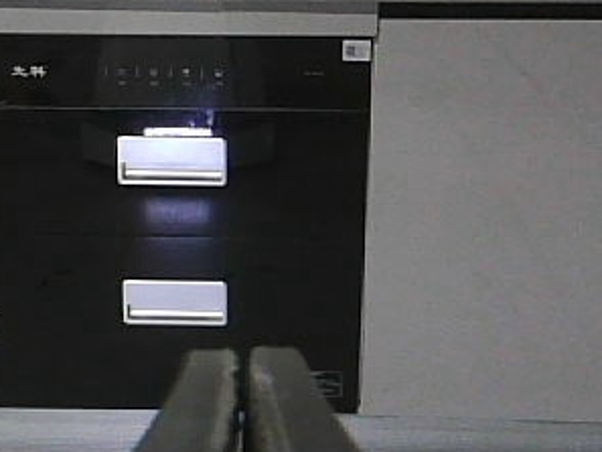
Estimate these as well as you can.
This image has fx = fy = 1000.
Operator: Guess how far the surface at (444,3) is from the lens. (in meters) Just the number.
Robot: 1.395
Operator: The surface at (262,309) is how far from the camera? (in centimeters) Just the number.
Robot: 158.1
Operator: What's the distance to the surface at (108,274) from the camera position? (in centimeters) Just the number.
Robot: 155.5
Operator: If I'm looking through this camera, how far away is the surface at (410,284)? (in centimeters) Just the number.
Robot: 156.2
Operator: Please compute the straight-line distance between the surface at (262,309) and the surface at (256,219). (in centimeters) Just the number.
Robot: 15.3
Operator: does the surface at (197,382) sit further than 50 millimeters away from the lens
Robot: yes
